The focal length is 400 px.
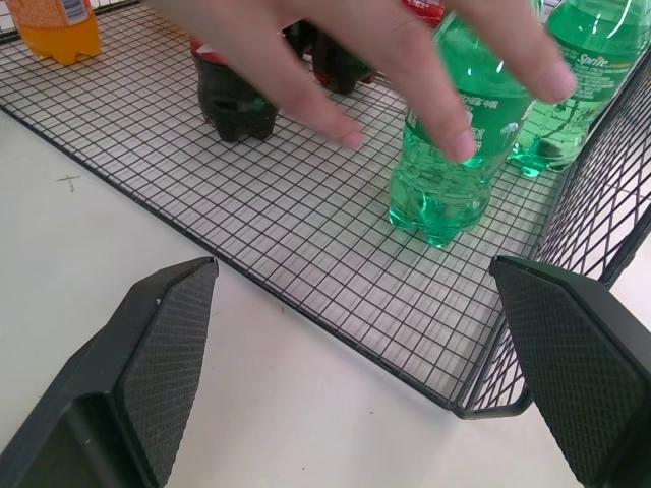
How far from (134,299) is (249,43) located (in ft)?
0.364

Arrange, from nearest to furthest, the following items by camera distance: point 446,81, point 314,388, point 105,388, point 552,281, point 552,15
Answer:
point 105,388 < point 552,281 < point 446,81 < point 314,388 < point 552,15

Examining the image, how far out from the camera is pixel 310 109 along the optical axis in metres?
0.158

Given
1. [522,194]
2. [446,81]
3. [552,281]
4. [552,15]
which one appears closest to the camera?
[552,281]

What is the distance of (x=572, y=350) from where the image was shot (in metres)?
0.070

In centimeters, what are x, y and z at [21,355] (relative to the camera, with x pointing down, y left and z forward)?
(5.4, 14.6, 19.2)

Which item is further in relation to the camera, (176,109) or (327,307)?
(176,109)

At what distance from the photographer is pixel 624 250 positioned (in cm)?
11.2

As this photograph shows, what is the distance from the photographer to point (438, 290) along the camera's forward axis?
0.787 feet

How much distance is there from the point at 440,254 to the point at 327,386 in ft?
0.379

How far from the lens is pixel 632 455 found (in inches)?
2.38

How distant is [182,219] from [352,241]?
0.110 m

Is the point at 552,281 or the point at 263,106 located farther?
the point at 263,106

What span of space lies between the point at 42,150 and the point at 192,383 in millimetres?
287

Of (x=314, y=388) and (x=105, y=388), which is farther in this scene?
(x=314, y=388)

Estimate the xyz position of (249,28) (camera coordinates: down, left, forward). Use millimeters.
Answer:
(-77, 26, 143)

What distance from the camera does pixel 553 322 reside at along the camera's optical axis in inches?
2.97

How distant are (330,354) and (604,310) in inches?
6.04

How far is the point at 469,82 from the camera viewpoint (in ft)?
0.583

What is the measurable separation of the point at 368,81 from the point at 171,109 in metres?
0.181

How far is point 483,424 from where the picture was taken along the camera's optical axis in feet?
0.623

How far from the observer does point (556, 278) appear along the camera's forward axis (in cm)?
7.7

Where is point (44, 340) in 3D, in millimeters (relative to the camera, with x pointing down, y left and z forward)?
(48, 139, 198)
